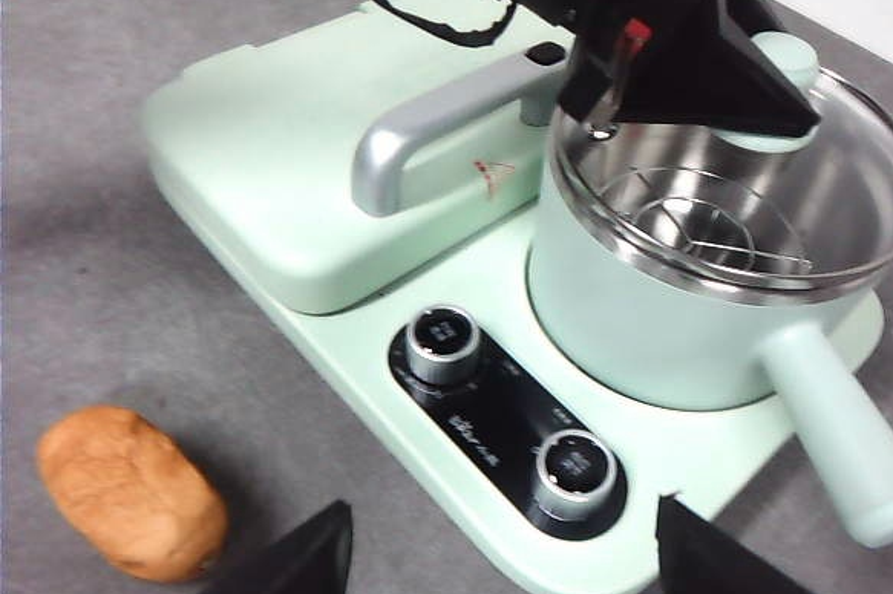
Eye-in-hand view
Question: How far should the hand move laterally to line up with the orange-brown oval potato? Tell me briefly.
Answer: From here, 0.163 m left.

Question: What is the forward (approach-axis) distance from the jaw tips to the orange-brown oval potato? Tell me briefly.
Answer: Still 0.151 m.

